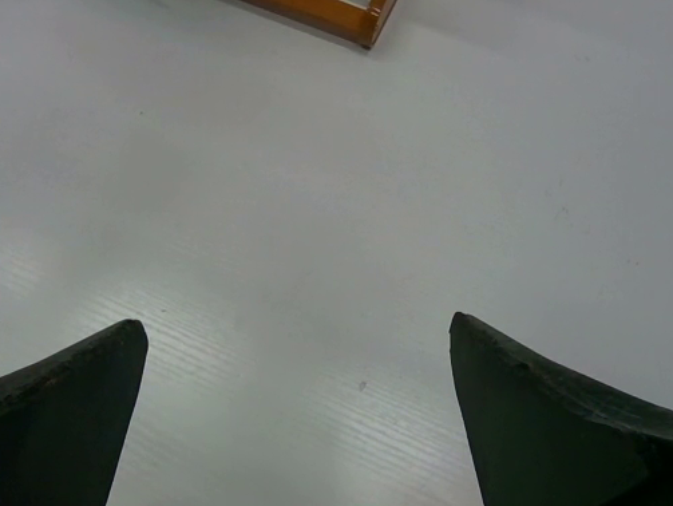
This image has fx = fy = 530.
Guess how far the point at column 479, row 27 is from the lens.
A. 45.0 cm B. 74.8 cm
A
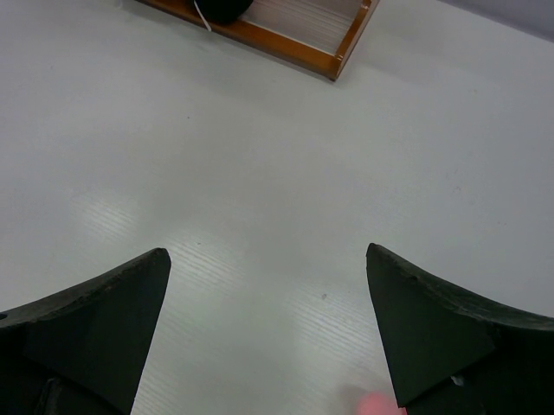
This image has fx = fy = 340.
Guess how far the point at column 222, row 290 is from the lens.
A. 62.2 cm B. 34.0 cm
B
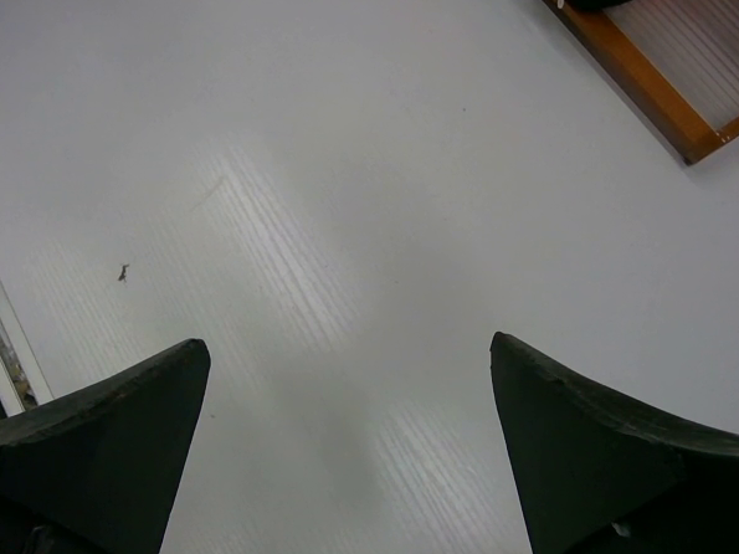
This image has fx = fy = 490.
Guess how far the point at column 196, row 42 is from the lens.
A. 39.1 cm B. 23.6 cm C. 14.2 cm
A
